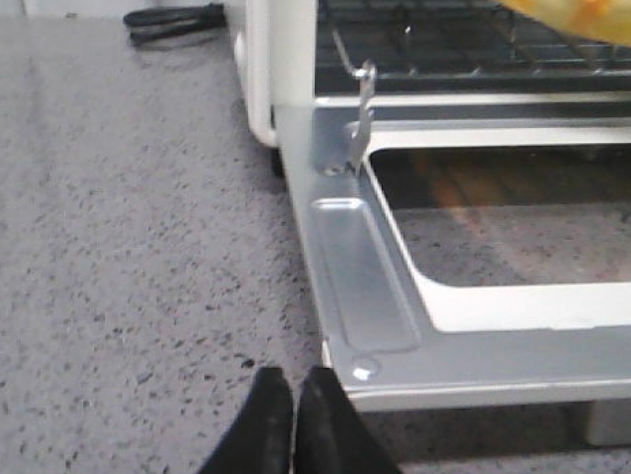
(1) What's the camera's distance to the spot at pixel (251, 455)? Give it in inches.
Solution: 3.3
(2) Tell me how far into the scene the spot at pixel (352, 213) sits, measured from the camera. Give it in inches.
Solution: 8.9
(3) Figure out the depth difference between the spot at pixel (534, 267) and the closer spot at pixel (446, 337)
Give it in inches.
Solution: 3.5
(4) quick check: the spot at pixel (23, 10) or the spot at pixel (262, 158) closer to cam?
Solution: spot at pixel (262, 158)
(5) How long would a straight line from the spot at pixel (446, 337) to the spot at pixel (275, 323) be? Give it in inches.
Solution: 2.9
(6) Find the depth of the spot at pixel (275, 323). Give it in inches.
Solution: 9.1
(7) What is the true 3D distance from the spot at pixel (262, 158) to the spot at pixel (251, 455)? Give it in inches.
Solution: 10.5
